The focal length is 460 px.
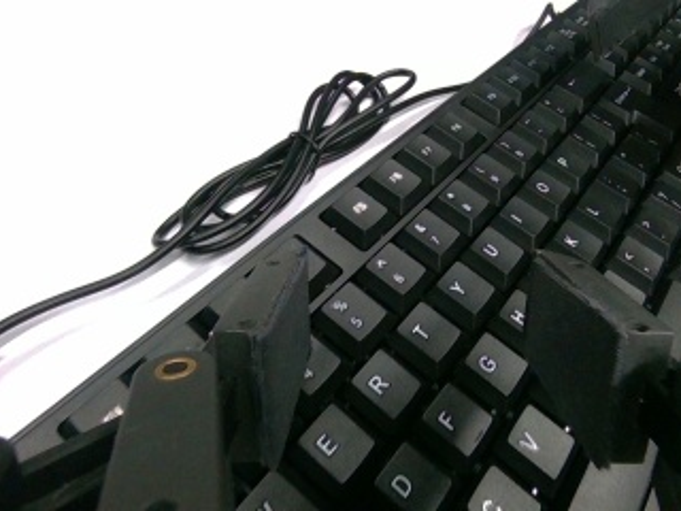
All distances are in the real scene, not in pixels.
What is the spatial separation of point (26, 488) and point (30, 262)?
0.379 ft

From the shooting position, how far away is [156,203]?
0.171 metres

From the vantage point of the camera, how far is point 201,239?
153 millimetres

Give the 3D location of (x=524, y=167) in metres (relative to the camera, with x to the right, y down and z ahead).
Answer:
(0.069, -0.033, 0.167)

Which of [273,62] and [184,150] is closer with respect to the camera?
[184,150]

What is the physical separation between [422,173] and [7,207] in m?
0.143

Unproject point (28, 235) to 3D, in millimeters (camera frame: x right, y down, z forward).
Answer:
(-102, -7, 160)

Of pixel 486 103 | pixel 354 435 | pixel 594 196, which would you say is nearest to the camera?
pixel 354 435

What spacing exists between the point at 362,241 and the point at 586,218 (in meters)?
0.080

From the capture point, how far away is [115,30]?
0.762ft

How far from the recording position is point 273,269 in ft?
0.290

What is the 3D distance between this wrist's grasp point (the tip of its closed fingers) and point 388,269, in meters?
0.023

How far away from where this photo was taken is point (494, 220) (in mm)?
151

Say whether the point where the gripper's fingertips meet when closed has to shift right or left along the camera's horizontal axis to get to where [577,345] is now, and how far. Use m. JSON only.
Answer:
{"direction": "right", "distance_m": 0.021}

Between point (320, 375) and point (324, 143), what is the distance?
0.097m

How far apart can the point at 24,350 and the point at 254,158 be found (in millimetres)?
93

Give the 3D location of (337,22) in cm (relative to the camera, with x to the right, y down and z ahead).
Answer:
(-0.1, -12.7, 25.1)

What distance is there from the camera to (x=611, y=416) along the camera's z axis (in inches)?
2.60

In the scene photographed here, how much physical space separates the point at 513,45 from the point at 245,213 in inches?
7.32

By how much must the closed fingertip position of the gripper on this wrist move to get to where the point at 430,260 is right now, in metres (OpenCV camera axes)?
(0.009, -0.006, 0.029)

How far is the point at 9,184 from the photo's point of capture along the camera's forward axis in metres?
0.172

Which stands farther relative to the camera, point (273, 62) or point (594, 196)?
point (273, 62)

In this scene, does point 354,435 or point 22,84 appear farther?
point 22,84

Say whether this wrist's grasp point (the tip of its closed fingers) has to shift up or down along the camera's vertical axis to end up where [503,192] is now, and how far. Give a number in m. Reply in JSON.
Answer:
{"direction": "up", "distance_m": 0.030}

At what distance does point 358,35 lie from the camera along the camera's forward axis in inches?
9.66

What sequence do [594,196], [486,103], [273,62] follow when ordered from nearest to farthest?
[594,196] < [486,103] < [273,62]

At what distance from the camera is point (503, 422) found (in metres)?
0.118
